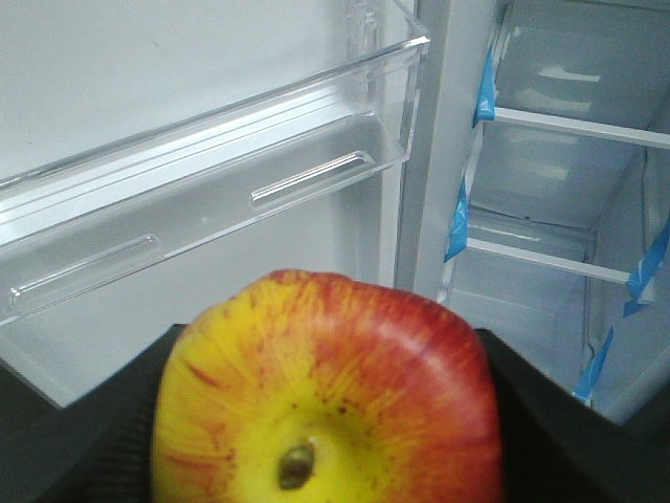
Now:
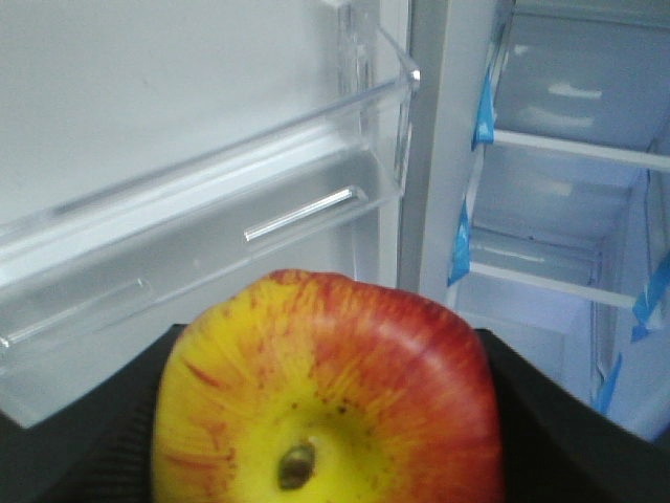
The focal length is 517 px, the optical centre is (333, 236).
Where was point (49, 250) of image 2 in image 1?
[58, 206]
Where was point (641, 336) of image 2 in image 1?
[633, 311]
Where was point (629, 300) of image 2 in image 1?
[623, 275]
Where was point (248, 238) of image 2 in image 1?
[255, 197]
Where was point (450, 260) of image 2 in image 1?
[448, 236]
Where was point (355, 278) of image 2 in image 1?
[355, 247]
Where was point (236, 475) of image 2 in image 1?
on the gripper
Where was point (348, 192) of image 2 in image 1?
[354, 155]
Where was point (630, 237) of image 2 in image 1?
[625, 217]
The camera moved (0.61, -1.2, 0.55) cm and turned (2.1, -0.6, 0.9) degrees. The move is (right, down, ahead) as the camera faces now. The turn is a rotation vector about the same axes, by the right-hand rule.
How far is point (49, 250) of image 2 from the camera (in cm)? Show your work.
Same point in image 1: (58, 206)
Lens distortion: small
Without the rotation = (58, 206) rotated by (-2.1, 0.6, -0.9) degrees = (65, 229)
Shift in y = 229 - 250 = -21 px
Pixels from centre = 229 - 236 = -7 px
Depth = (focal length * move down - pixels from centre * move ahead) / shift = (517 * (-1.2) - (-7) * 0.55) / (-21) = (-620.4 - (-3.85)) / (-21) = -616.55 / (-21) = 29.4 cm
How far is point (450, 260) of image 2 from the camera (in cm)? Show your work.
Same point in image 1: (448, 236)
Lens distortion: small
Without the rotation = (448, 236) rotated by (-2.1, 0.6, -0.9) degrees = (454, 253)
Shift in y = 253 - 260 = -7 px, too small to triangulate
Depth ~ 81.9 cm
